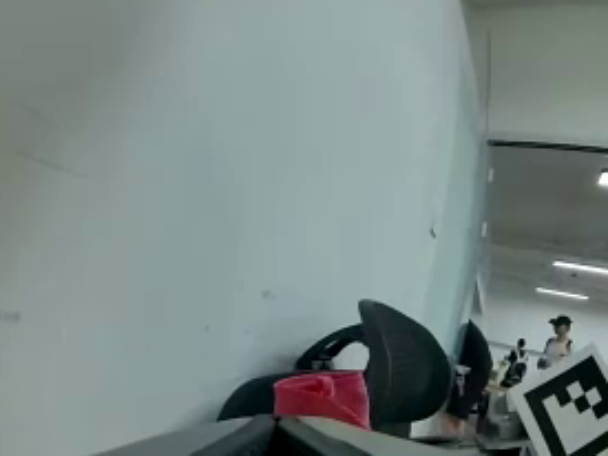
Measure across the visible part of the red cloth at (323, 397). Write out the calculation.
Actual span ≈ 6.8 cm
Edge pixels: (274, 394), (367, 400)
Apparent span = √((367 - 274)² + (400 - 394)²) = 93 px
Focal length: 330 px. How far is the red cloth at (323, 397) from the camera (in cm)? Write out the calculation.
Distance from the camera = focal length · actual span / apparent span = 330 · 6.8 / 93 = 24.1 cm
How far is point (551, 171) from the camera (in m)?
3.14
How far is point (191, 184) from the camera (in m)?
0.29
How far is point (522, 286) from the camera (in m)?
5.72
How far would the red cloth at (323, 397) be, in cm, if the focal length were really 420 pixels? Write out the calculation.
Distance from the camera = focal length · actual span / apparent span = 420 · 6.8 / 93 = 30.7 cm
